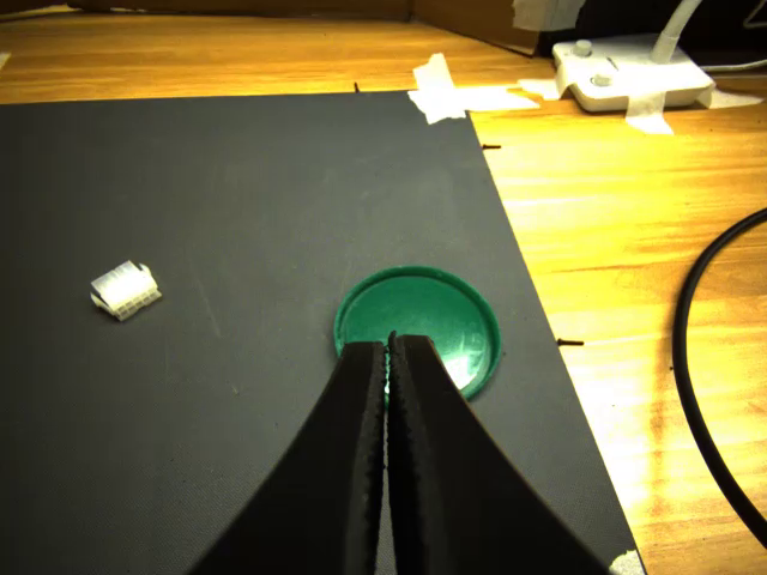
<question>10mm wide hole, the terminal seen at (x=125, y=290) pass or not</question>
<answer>Nope.</answer>
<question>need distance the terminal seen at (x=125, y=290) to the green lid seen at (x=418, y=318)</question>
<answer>135mm.</answer>
